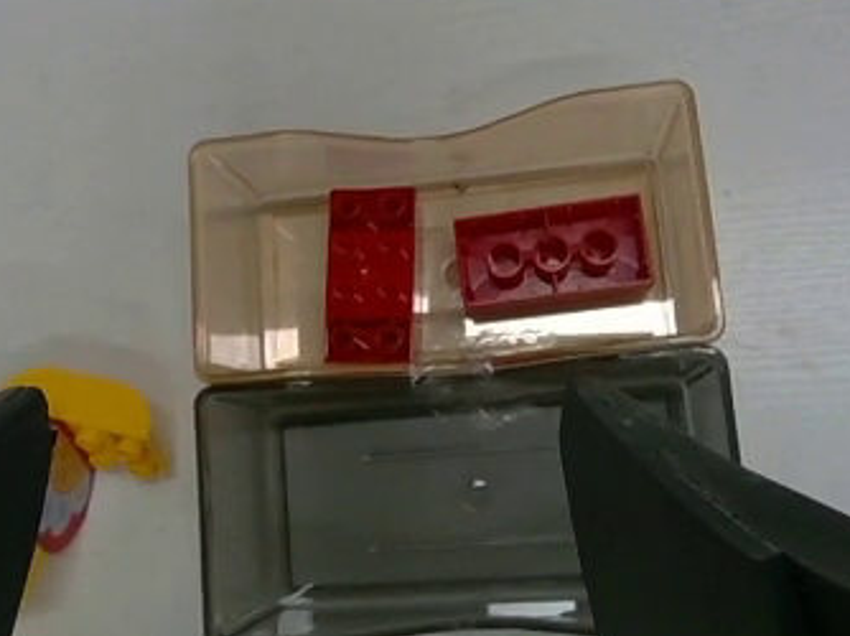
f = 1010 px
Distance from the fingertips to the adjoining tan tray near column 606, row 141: 8.8 inches.
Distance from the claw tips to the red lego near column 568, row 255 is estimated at 8.3 inches.
